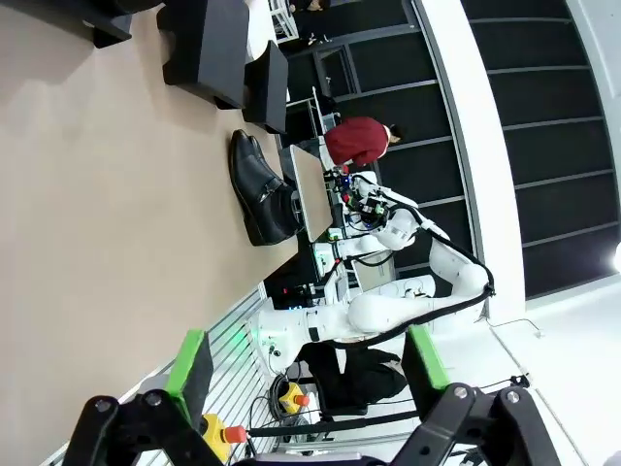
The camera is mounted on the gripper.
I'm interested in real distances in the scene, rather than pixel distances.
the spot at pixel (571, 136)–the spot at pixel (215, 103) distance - 4.96 m
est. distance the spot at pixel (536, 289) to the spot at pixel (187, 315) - 4.98 m
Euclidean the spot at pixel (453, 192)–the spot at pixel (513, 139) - 1.11 m
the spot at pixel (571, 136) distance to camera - 3.74 m
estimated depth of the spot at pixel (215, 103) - 0.72 m
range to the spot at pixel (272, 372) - 1.02 m
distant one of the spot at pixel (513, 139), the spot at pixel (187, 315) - the spot at pixel (513, 139)
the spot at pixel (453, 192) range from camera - 4.43 m
